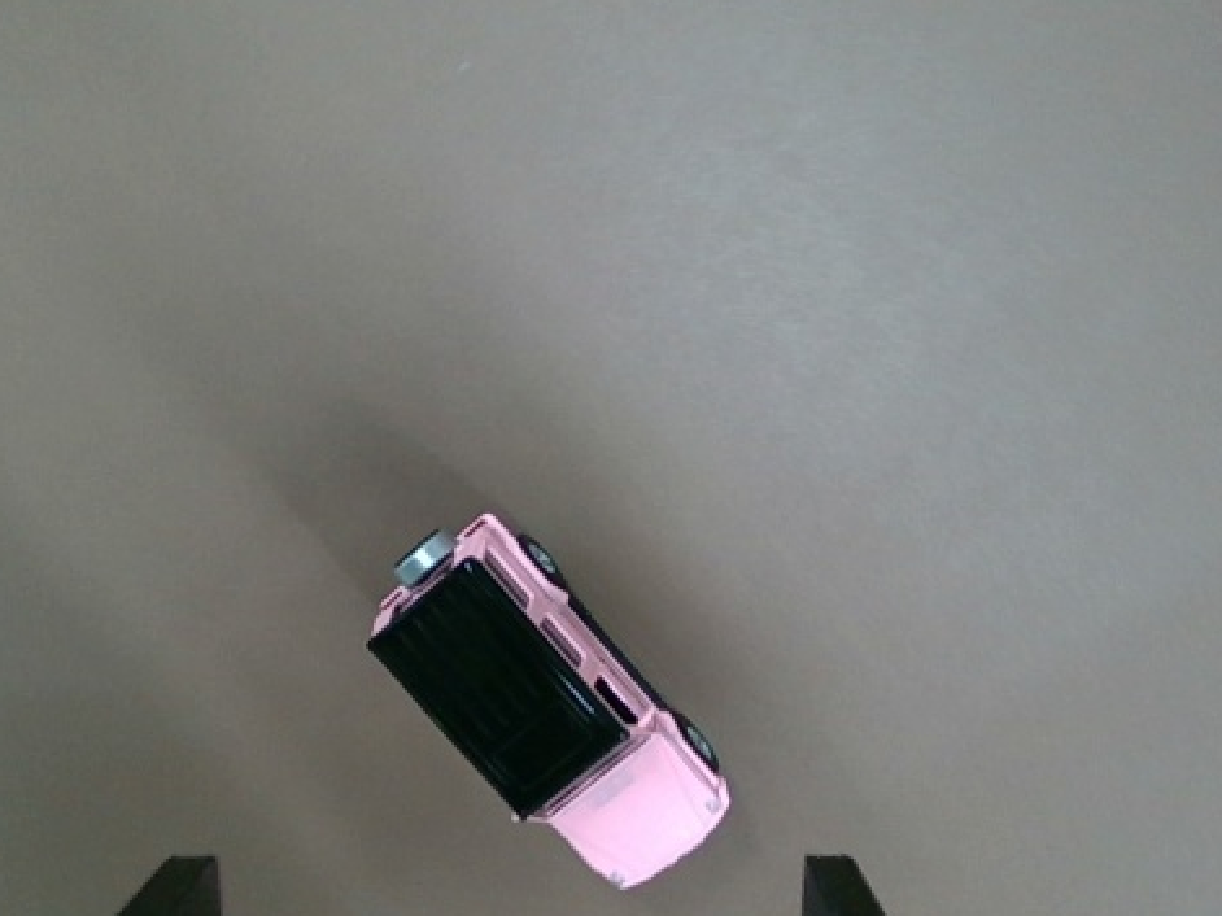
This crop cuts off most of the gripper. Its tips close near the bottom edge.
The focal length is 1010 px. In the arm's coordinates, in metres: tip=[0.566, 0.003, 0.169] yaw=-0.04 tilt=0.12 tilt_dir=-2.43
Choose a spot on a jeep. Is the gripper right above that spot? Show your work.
Jeep: at (548, 699)
Spot straight below the gripper: (584, 619)
Offset right in the image ≈ -0.008 m
Offset up in the image ≈ -0.016 m
Image right, in the arm's axes = (cos(yaw), sin(yaw)) = (cos(-0.04), sin(-0.04)) = (0.999, -0.040)
Image up, in the arm's axes = (-sin(yaw), cos(yaw)) = (0.040, 0.999)
Move = offset right · image right + offset up · image up = -0.008 · (0.999, -0.040) + (-0.016) · (0.040, 0.999) = (-0.009, -0.016) m
New position = tip + move = (0.566, 0.003) + (-0.009, -0.016) = (0.557, -0.013) m
Length of the move = √((-0.009)² + (-0.016)²) = 0.018 m
Lined up (within 0.02 m)? 0.018 < 0.02, so yes
